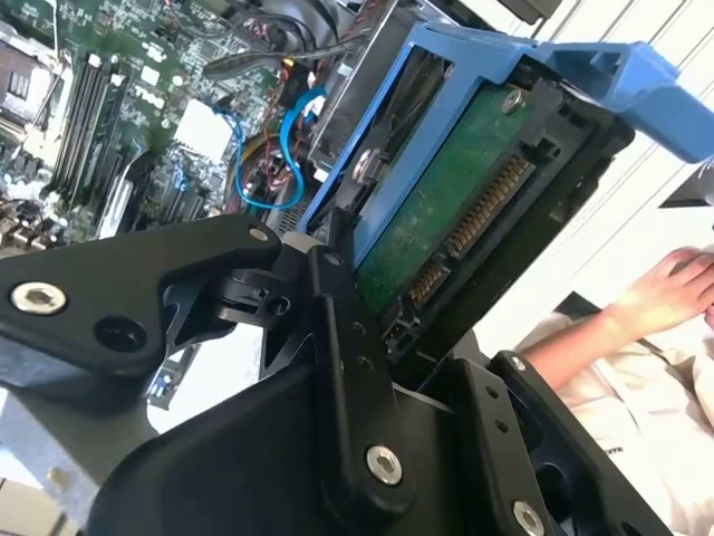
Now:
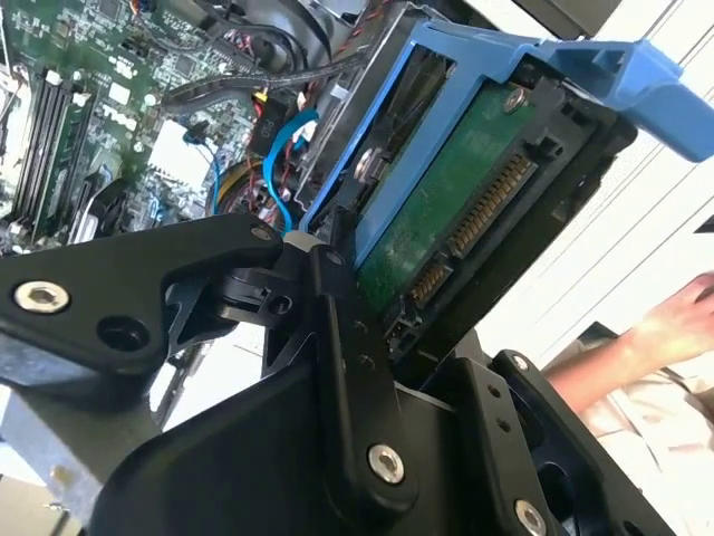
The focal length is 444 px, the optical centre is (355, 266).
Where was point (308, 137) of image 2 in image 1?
[317, 112]
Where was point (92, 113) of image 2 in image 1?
[125, 93]
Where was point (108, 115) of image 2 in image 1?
[140, 95]
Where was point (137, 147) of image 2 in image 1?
[164, 124]
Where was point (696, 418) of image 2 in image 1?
[675, 386]
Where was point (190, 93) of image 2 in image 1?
[225, 64]
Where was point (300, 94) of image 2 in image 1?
[310, 73]
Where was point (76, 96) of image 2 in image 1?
[114, 77]
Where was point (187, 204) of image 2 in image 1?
[207, 176]
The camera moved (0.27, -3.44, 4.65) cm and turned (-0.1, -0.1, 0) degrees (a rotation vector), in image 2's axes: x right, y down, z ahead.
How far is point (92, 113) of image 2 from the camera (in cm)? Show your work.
Match in image 1: (125, 93)
Lens distortion: small
With the camera's turn undone = (125, 93) rotated by (0.1, 0.1, 0) degrees = (126, 92)
Disparity in x = 126 - 92 = 34 px
Pixels from centre = 126 - 355 = -229 px
Depth = (focal length * move right - pixels from centre * move ahead) / disparity = (444 * 0.27 - (-229) * 4.65) / 34 = (119.88 - (-1064.85)) / 34 = 1184.73 / 34 = 34.8 cm
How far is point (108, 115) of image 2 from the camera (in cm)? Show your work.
Match in image 1: (140, 95)
Lens distortion: small
With the camera's turn undone = (140, 95) rotated by (0.1, 0.1, 0) degrees = (141, 94)
Disparity in x = 141 - 108 = 33 px
Pixels from centre = 141 - 355 = -214 px
Depth = (focal length * move right - pixels from centre * move ahead) / disparity = (444 * 0.27 - (-214) * 4.65) / 33 = (119.88 - (-995.1)) / 33 = 1114.98 / 33 = 33.8 cm
